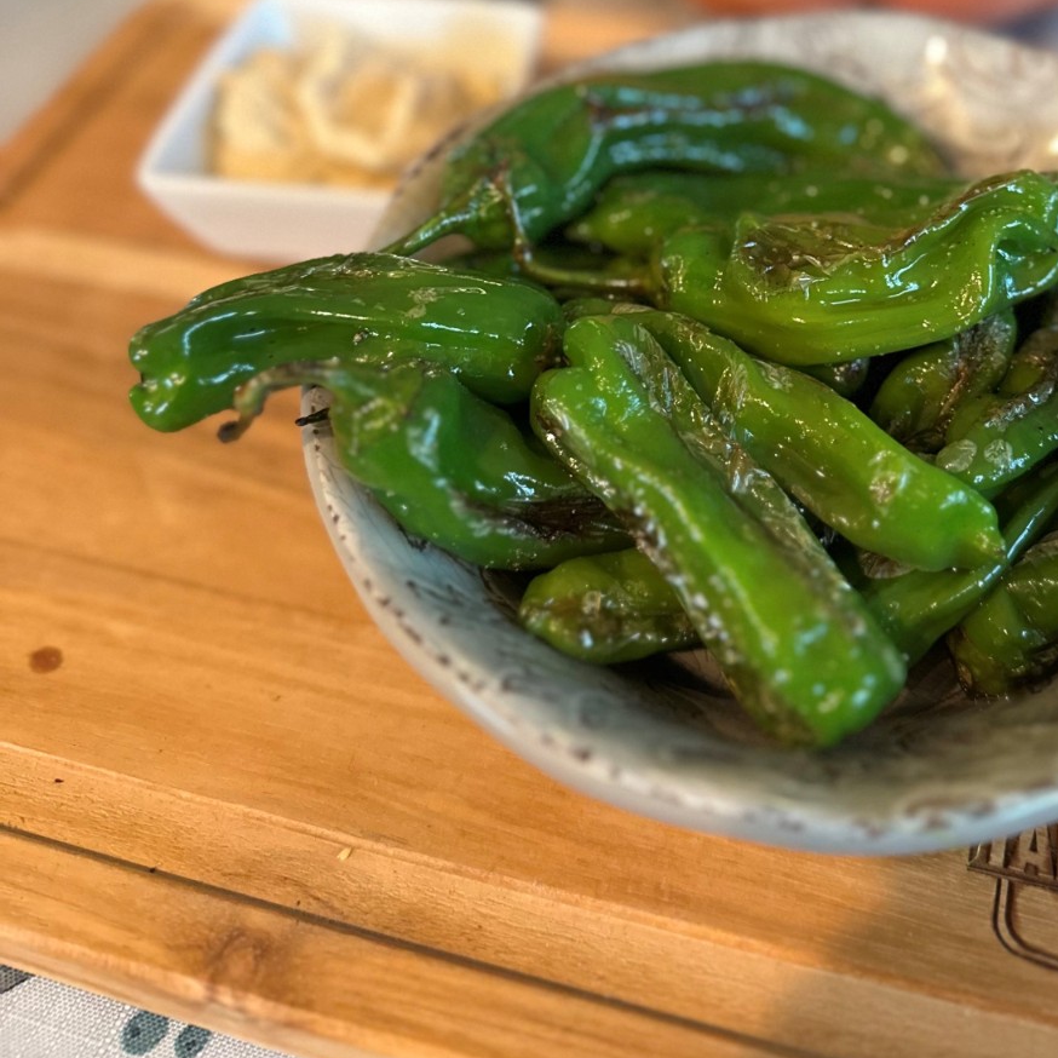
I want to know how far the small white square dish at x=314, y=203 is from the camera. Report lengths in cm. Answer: 40.5 cm
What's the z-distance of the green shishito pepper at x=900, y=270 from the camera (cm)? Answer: 31.8 cm
